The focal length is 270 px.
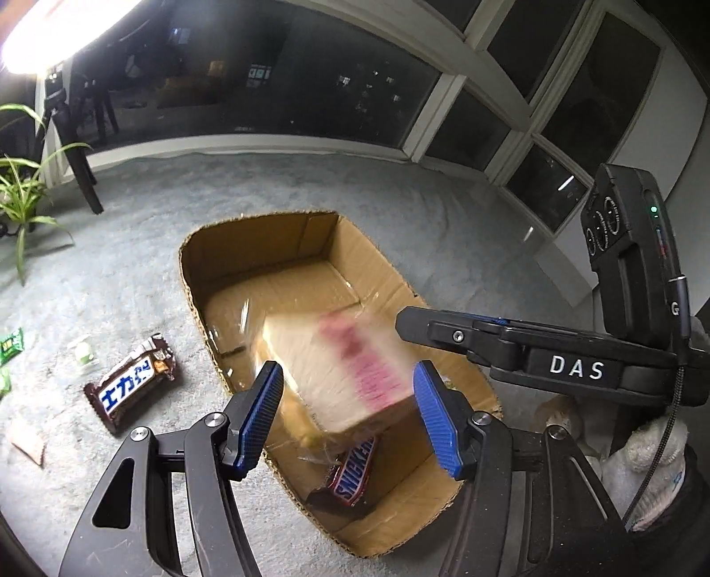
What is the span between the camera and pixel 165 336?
0.19 meters

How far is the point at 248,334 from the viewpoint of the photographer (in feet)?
0.72

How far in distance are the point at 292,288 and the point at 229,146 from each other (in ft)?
1.16

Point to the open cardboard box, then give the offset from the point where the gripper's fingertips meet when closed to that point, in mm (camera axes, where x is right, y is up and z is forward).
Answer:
(249,227), offset (-90, 96, 98)

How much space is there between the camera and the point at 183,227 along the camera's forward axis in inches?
10.72

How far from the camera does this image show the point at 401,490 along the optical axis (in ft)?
0.55

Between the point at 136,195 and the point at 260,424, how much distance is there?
37.0 centimetres

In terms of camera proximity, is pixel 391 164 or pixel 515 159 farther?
pixel 515 159

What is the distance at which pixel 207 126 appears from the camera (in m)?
0.39

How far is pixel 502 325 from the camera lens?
9.6 centimetres

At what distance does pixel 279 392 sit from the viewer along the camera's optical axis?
10.9 centimetres

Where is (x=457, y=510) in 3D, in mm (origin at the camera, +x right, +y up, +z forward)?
(97, -194, 176)

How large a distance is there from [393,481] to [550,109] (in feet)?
4.92

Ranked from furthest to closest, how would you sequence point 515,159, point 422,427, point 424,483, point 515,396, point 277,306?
point 515,159
point 515,396
point 277,306
point 422,427
point 424,483

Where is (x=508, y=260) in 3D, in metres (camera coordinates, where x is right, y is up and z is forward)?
(0.375, 0.083, 0.569)

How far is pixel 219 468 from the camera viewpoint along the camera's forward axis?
0.06 metres

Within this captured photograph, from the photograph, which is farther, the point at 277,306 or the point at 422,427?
the point at 277,306

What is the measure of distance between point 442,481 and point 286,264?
0.818ft
